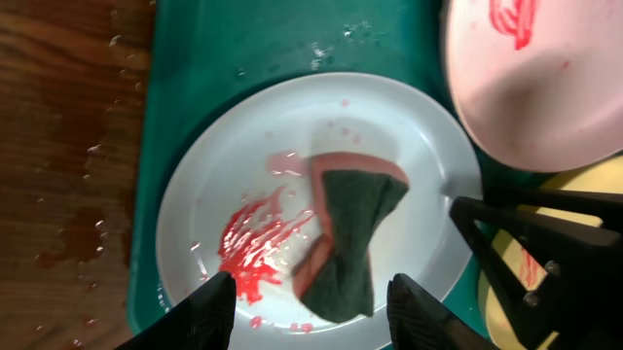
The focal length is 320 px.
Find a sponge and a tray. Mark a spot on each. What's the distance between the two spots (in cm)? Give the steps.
Sponge: pixel (360, 184), depth ≈ 15.8 cm
Tray: pixel (235, 47), depth ≈ 15.0 cm
Gap across the image ≈ 9.0 cm
Depth gap = 15.8 - 15.0 = 0.8 cm
Total distance = √(gap across the image² + depth gap²) = √(9.0² + 0.8²) = 9.0 cm
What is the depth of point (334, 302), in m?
0.172
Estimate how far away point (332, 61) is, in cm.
16.2
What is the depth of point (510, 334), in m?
0.260
